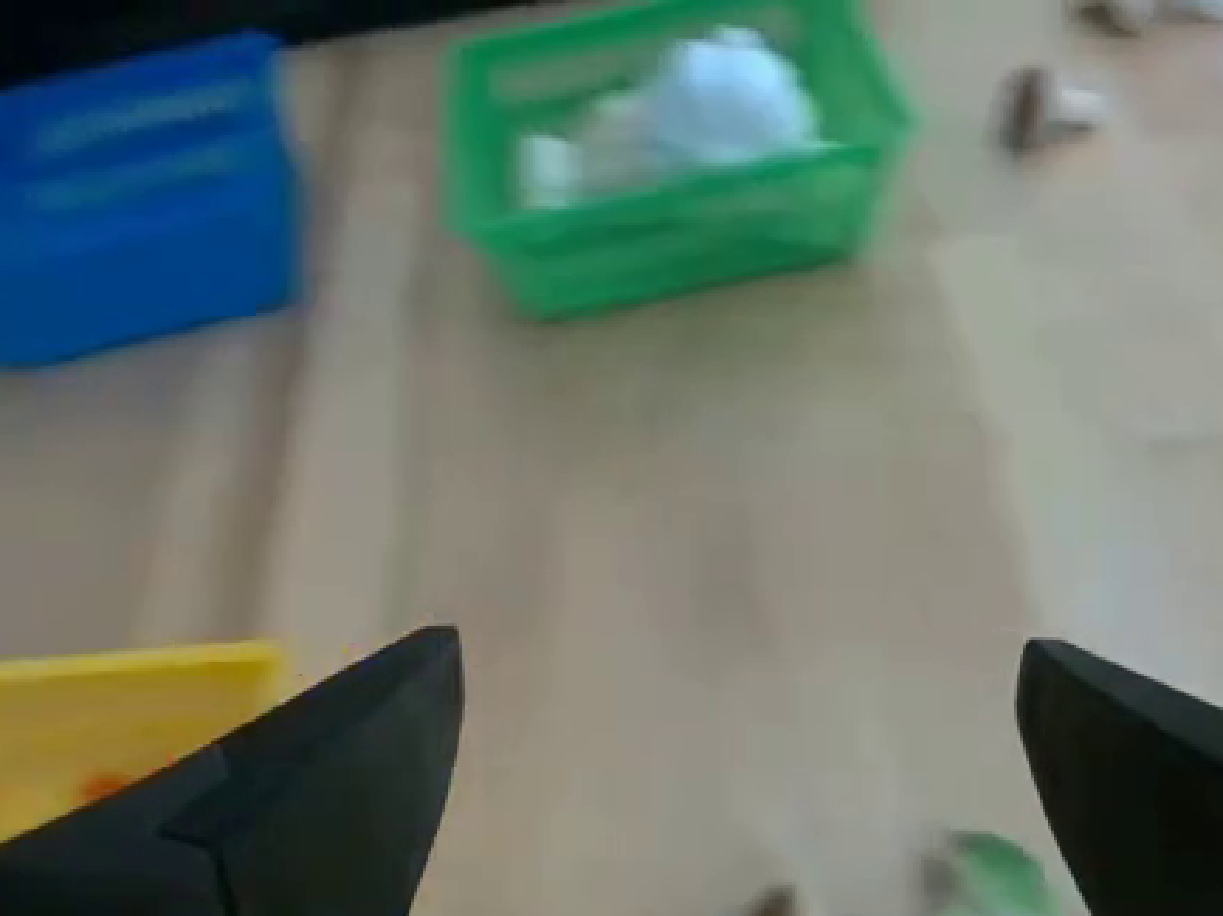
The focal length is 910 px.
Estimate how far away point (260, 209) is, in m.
0.336
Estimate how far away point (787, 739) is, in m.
0.247
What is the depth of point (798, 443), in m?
0.297
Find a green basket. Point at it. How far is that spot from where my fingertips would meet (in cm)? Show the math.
Where the fingertips would meet: pixel (753, 666), depth ≈ 10.9 cm
Green basket: pixel (734, 224), depth ≈ 30.9 cm
Forward = object depth − fingertip depth = 30.9 − 10.9 = 20.0 cm
Right of the fingertips ≈ 1.3 cm
Down from the fingertips ≈ -11.6 cm
Straight-line distance = √(forward² + right² + down²) = √(20.0² + 1.3² + (-11.6)²) = 23.2 cm
